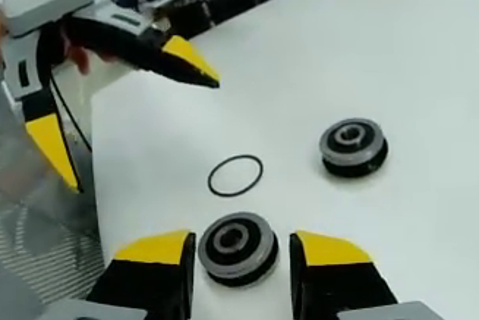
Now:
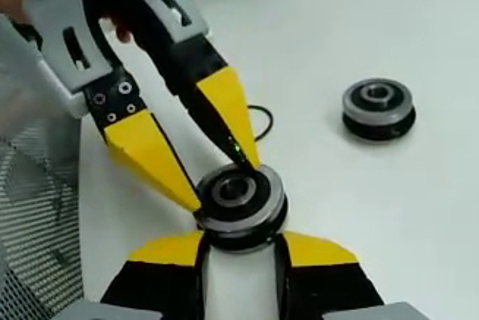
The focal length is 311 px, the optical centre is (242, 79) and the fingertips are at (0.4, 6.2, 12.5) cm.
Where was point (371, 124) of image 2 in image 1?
[347, 164]
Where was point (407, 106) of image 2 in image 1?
[379, 141]
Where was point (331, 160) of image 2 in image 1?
[316, 199]
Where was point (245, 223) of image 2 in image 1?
[243, 265]
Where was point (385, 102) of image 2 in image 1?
[358, 142]
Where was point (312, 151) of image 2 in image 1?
[299, 193]
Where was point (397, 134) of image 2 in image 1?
[374, 168]
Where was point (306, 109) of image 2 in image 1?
[291, 152]
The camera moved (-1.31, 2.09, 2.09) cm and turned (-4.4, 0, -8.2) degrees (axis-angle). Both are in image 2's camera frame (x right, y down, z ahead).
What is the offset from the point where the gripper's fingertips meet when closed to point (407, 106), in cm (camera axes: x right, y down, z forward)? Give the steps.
Match in image 1: (379, 141)
Lens distortion: too large to triangulate
Depth ≈ 15.0 cm
Right of the camera ≈ 8.9 cm
Down from the camera ≈ 1.4 cm
Offset = (right, down, depth) - fingertips = (8.9, 1.4, 15.0) - (0.4, 6.2, 12.5) = (8.5, -4.8, 2.5) cm
Between the fingers? no
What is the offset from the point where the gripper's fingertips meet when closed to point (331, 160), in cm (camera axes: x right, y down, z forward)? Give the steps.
Match in image 1: (316, 199)
Lens distortion: large, but it has little effect on this depth
With the camera's turn undone = (316, 199) rotated by (4.4, 0, 8.2) degrees = (298, 181)
Shift in x = 298 - 331 = -33 px
Pixels from centre = 298 - 242 = 56 px
Depth = (focal length * move right - pixels from centre * move ahead) / shift = (311 * (-1.31) - 56 * 2.09) / (-33) = (-407.41 - 117.04) / (-33) = -524.45 / (-33) = 15.9 cm
Right of the camera ≈ 4.8 cm
Down from the camera ≈ 4.4 cm
Offset = (right, down, depth) - fingertips = (4.8, 4.4, 15.9) - (0.4, 6.2, 12.5) = (4.4, -1.8, 3.4) cm
Between the fingers? no
